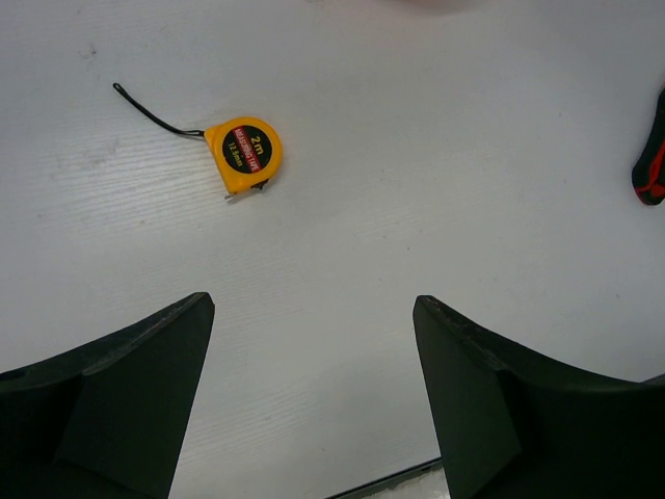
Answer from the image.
Operator: Asked which side of the tape measure at (245,146) the red-black utility knife at (647,172) is on, which answer would be the truth, right or left?
(A) right
(B) left
Robot: A
Operator: If the image were flipped vertically, which would be further left, the red-black utility knife at (647,172) or the tape measure at (245,146)?
(A) the red-black utility knife
(B) the tape measure
Robot: B
